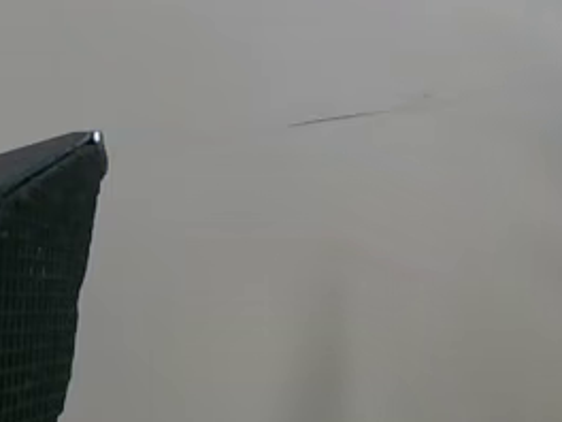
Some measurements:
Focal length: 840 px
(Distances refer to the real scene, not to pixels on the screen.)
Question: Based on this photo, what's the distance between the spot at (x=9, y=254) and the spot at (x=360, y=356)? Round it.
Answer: 0.17 meters.

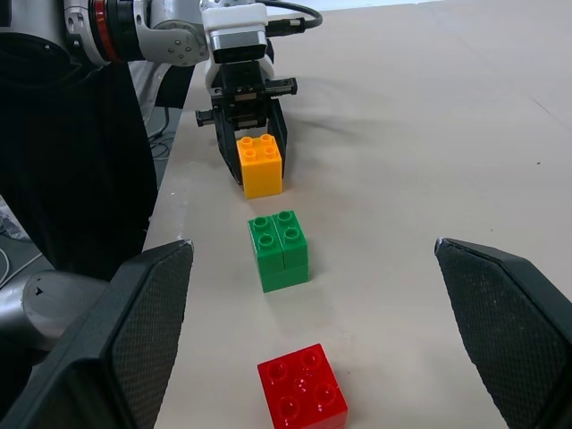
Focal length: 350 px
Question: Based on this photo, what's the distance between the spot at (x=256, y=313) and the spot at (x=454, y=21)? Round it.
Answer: 0.60 meters.

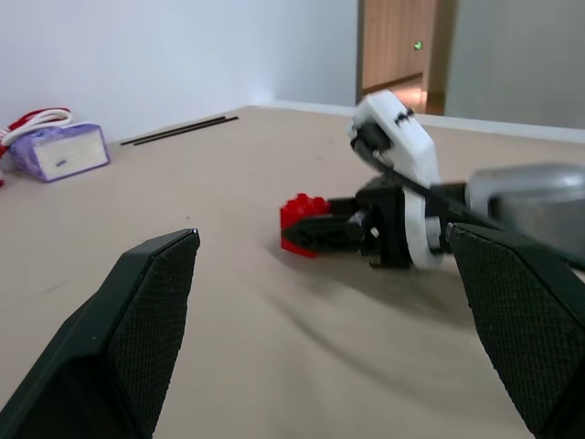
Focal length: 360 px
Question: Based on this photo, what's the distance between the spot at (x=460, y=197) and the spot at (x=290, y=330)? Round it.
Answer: 0.13 meters.

